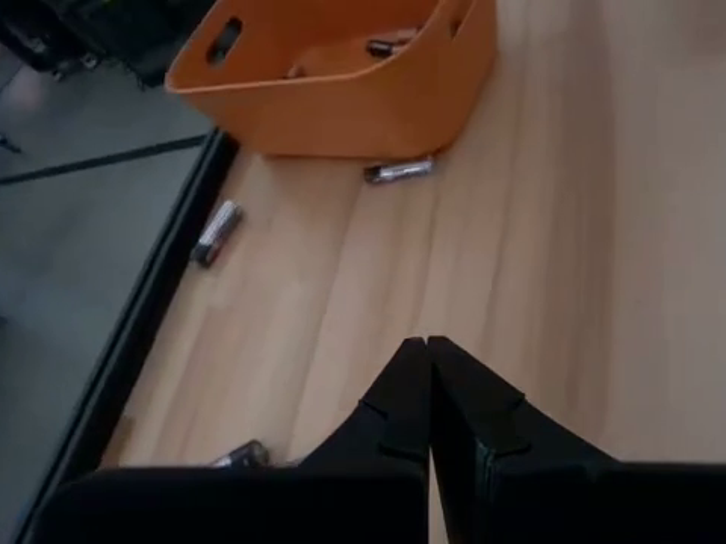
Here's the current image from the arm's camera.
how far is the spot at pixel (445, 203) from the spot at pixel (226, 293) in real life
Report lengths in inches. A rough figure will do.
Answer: Estimated: 6 inches.
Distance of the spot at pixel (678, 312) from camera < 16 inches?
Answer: yes
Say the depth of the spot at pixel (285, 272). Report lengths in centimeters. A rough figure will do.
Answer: 30 centimeters from the camera.
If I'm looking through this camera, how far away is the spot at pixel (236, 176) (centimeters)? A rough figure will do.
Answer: Its depth is about 38 centimeters.
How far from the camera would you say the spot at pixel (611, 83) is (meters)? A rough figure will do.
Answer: Close to 0.26 meters.
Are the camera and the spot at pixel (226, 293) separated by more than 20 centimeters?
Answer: yes
